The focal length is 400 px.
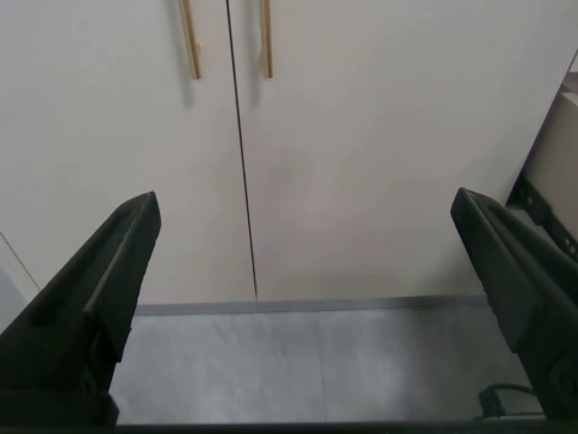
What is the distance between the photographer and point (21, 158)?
1.745 ft

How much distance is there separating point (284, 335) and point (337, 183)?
40.5 cm

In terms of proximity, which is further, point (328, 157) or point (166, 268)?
point (166, 268)

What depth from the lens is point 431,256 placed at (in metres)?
0.72

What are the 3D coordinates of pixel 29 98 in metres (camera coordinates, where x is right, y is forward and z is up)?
(-0.326, 0.477, 0.149)

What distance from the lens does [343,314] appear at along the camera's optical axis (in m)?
0.90

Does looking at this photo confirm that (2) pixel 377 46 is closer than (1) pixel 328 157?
Yes

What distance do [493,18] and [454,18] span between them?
0.150 ft

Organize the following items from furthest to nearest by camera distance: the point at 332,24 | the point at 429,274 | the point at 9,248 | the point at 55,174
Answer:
1. the point at 429,274
2. the point at 9,248
3. the point at 55,174
4. the point at 332,24

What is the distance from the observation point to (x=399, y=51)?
47.4 centimetres

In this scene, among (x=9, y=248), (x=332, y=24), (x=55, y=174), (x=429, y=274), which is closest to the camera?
(x=332, y=24)

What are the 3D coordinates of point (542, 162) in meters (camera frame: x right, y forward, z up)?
(0.377, 0.593, 0.082)

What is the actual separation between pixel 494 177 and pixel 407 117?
191 millimetres

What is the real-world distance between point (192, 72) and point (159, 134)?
11.0cm

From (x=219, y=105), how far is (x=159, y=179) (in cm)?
15.1

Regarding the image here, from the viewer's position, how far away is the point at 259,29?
1.463 ft

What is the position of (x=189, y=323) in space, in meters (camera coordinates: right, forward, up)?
(-0.226, 0.865, -0.239)

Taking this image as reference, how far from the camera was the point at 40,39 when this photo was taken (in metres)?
0.43

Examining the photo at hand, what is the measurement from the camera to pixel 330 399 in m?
0.74

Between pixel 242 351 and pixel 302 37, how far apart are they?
621 millimetres

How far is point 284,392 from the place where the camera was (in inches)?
29.69

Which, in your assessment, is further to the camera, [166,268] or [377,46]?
[166,268]

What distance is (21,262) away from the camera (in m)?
0.66
